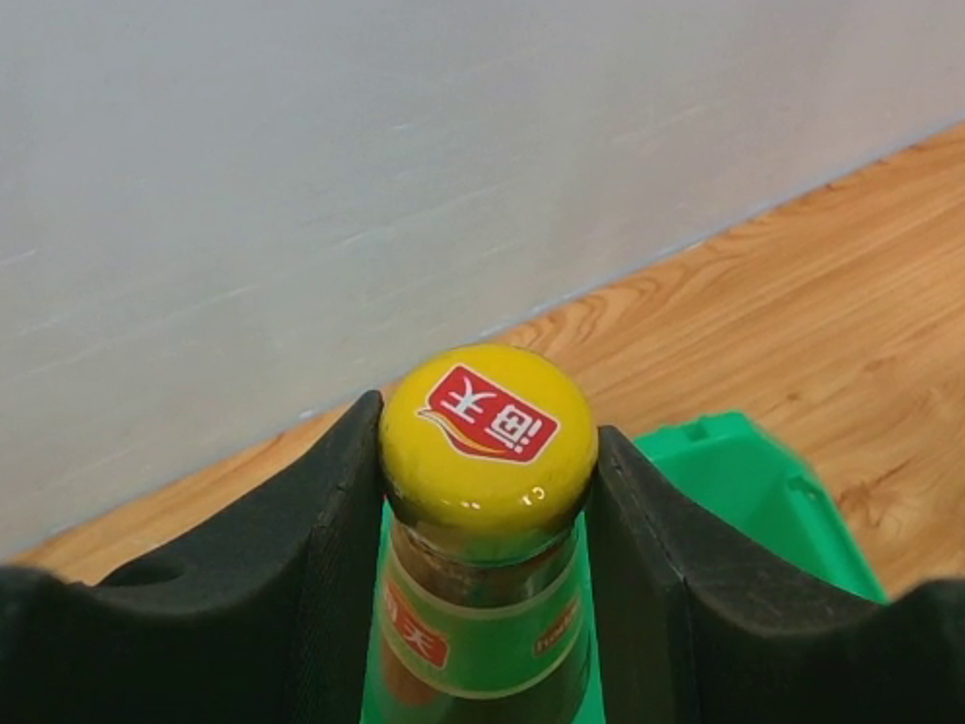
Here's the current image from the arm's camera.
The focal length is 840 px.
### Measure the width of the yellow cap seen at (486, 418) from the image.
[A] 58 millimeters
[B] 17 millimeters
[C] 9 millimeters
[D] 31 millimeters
D

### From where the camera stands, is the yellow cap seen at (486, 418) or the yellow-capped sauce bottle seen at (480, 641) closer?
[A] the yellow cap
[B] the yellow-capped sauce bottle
A

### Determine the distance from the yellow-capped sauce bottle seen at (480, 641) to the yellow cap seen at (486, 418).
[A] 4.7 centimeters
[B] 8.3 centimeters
A

